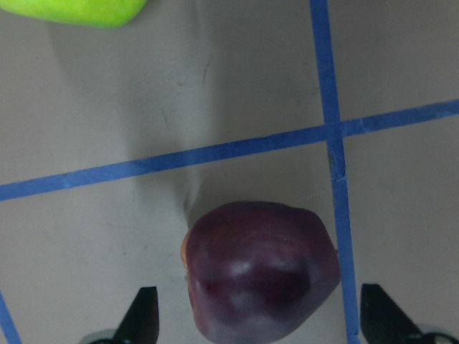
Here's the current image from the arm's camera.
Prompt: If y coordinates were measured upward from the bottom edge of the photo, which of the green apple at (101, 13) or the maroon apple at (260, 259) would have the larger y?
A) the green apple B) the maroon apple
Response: A

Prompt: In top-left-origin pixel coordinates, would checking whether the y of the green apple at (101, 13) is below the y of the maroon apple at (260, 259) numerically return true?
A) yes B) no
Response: A

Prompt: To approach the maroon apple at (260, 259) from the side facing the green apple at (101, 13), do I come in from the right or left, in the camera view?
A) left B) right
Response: A

